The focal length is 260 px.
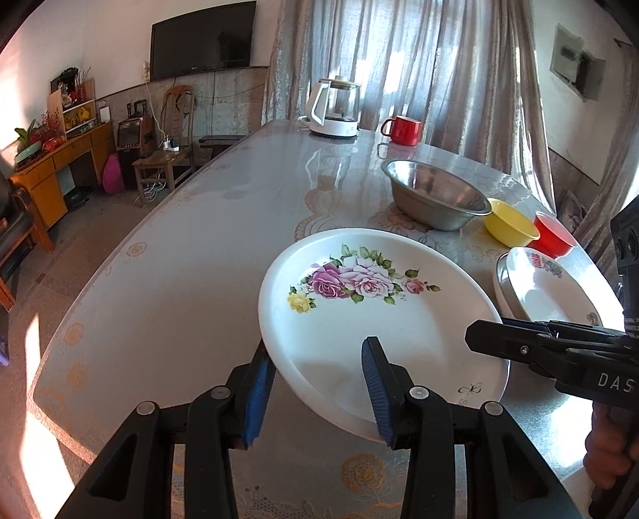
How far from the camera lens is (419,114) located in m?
1.568

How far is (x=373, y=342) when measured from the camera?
10.8cm

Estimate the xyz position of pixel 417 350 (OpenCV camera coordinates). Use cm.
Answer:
(5.8, 5.3, 13.7)

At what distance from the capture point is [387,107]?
1.569 meters

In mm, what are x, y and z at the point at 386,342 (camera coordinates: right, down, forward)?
(38, 47, 138)

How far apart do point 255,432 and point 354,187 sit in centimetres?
37.5

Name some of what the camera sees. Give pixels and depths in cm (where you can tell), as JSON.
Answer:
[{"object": "red mug", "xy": [403, 129], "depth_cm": 67.6}, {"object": "steel bowl", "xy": [435, 199]}, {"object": "table", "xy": [173, 284], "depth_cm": 20.2}, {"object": "red bowl", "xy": [552, 233]}, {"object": "white kettle", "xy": [333, 107], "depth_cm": 59.7}, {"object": "yellow bowl", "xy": [510, 224]}]

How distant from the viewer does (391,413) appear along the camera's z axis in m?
0.068

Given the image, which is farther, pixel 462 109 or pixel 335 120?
pixel 462 109

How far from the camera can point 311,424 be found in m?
0.132

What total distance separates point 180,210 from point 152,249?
80 mm

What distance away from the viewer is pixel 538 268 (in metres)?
0.238

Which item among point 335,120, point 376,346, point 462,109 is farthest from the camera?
point 462,109

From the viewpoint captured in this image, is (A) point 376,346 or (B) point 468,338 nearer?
(A) point 376,346

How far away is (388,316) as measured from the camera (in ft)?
0.493

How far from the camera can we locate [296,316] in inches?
5.24

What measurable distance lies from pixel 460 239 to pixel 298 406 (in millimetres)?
299

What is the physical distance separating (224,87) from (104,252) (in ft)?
5.003
